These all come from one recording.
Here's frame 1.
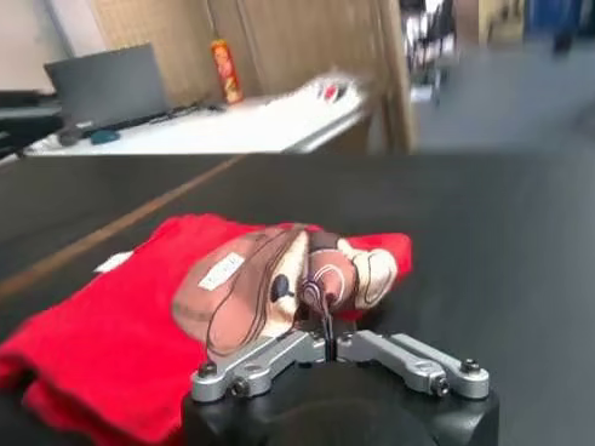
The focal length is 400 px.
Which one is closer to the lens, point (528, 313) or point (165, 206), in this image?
Point (528, 313).
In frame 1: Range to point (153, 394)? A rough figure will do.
22 cm.
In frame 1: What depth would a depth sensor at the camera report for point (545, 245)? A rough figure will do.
23 cm.
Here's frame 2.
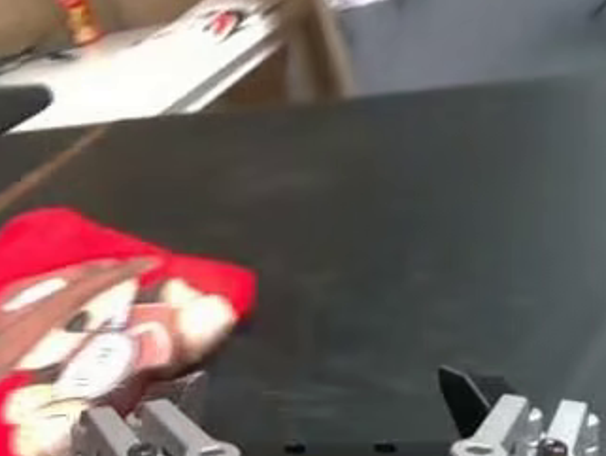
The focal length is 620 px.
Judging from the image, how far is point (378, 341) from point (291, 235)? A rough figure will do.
14 cm.
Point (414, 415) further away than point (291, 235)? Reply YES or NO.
NO.
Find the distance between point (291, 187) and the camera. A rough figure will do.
53 cm.
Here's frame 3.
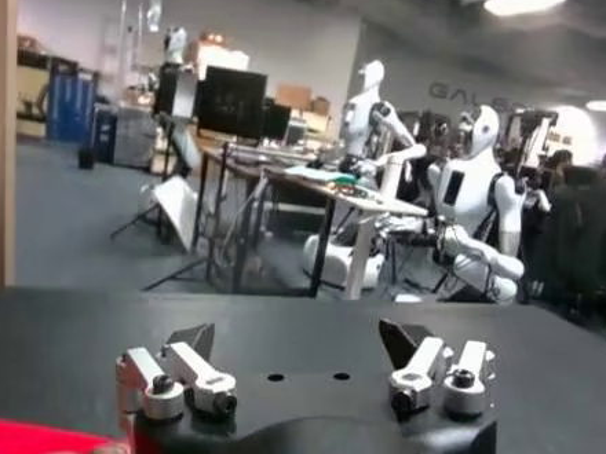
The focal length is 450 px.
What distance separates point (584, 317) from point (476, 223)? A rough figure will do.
130 cm.
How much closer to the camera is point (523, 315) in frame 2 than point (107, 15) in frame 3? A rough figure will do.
602 cm.
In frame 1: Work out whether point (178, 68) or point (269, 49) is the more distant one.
Point (178, 68).
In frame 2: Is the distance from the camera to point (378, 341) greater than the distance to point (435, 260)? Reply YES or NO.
NO.
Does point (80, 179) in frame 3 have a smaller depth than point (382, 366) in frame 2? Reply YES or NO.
NO.
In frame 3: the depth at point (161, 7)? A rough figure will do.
657 cm.
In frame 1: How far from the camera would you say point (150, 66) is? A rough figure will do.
145 cm.
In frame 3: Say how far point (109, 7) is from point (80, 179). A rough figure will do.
310 cm.
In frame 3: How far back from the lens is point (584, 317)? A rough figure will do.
277 cm.
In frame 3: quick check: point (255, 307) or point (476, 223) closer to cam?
Point (255, 307).
